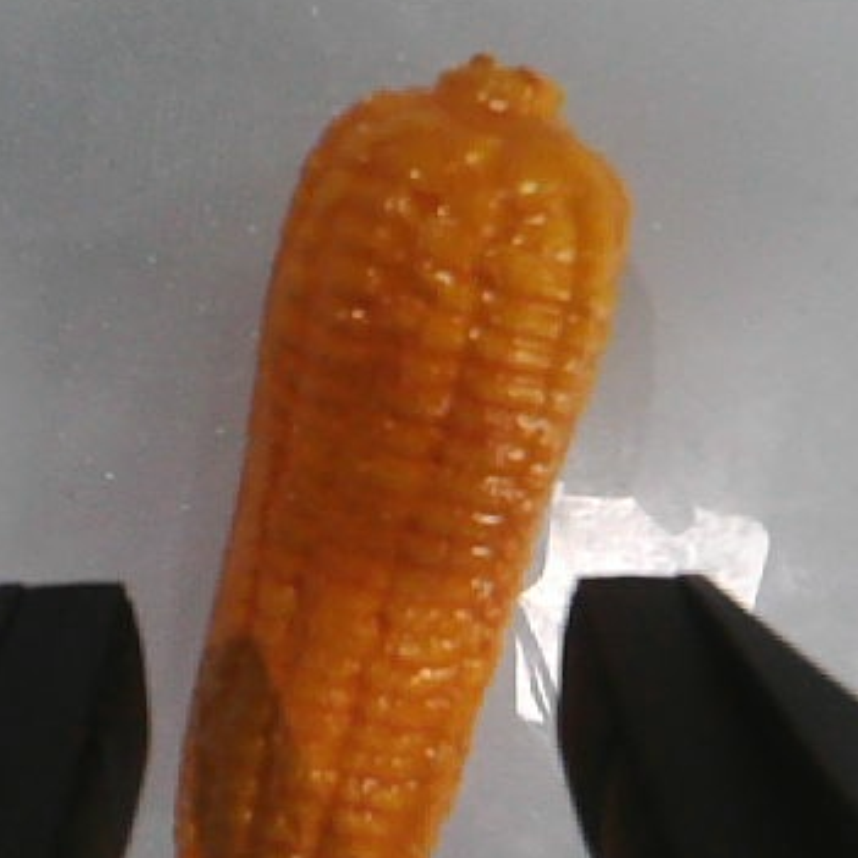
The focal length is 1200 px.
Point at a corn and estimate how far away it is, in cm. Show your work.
Pixel: (455, 233)
Edge pixels: (242, 483), (530, 550)
Size in pixels = √((530 − 242)² + (550 − 483)²) = 296 px
Actual size ≈ 3.5 cm
Depth = focal length × actual size ÷ size in pixels = 1200 × 3.5 ÷ 296 = 14.2 cm
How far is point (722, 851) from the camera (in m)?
0.089
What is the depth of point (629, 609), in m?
0.103
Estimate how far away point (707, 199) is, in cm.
17.1
